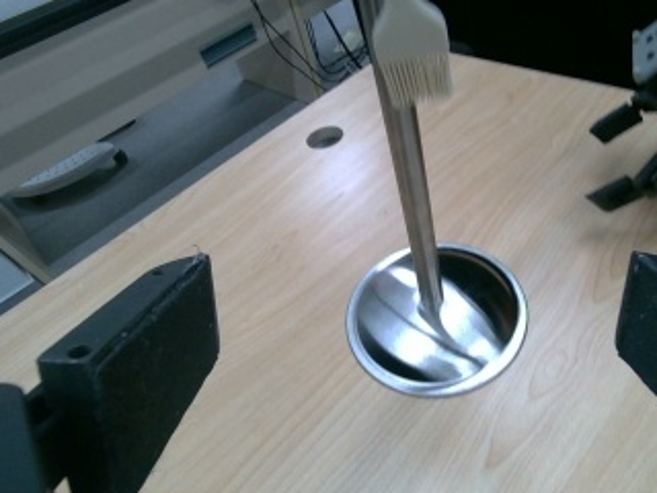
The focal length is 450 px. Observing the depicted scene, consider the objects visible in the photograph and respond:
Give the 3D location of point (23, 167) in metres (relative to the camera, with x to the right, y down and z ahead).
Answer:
(-0.875, -0.228, 1.367)

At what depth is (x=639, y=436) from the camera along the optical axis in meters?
0.262

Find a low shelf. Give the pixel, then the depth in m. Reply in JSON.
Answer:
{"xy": [185, 146], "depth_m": 1.986}

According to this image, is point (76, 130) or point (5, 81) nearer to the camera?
point (5, 81)

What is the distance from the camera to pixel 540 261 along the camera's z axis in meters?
0.371

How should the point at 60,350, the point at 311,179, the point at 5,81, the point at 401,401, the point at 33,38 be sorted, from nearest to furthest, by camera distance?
the point at 60,350
the point at 401,401
the point at 311,179
the point at 33,38
the point at 5,81

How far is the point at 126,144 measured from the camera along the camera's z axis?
2132 millimetres

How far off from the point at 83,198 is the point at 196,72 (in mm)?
757

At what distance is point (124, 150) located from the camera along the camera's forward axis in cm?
208.2

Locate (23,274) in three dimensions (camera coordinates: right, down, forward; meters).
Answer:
(-0.940, 0.086, 1.468)

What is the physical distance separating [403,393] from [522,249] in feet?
0.557

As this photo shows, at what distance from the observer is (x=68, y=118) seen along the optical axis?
4.529 ft

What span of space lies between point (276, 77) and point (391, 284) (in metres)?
1.858

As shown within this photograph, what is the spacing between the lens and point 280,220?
499mm

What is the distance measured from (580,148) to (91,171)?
1931 millimetres

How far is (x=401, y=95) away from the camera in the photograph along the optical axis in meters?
0.198

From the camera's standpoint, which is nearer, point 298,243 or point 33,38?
point 298,243

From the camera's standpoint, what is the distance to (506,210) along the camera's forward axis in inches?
16.59
